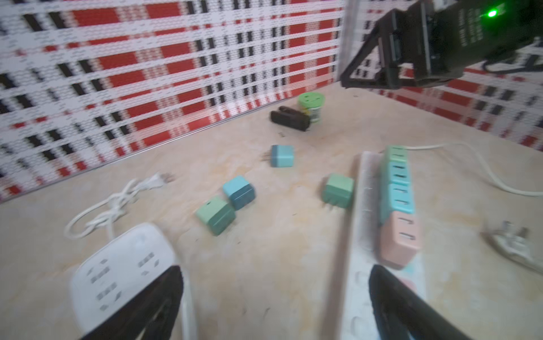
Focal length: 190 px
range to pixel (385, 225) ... 22.1 centimetres
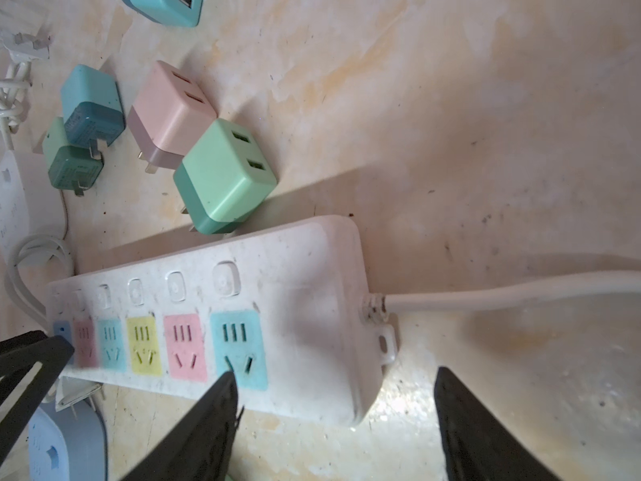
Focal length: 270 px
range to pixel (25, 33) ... 28.4 centimetres
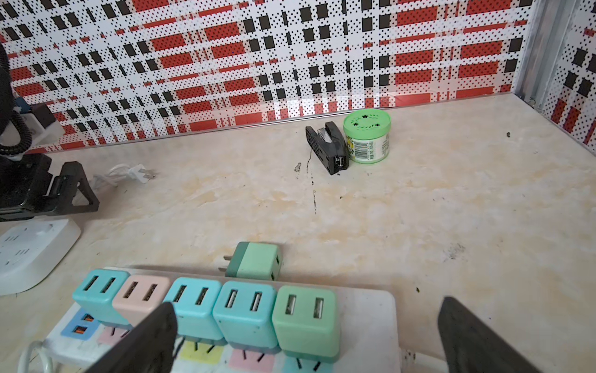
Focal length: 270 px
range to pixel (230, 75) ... 55.5 centimetres
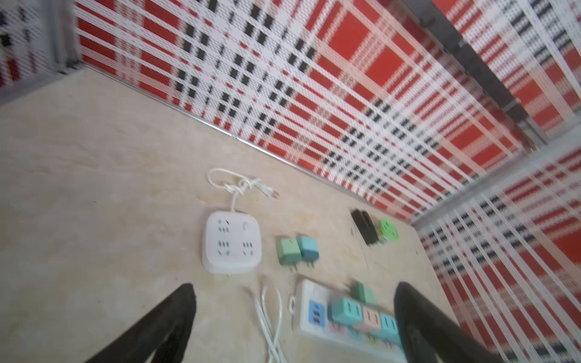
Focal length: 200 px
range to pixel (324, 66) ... 50.4 centimetres
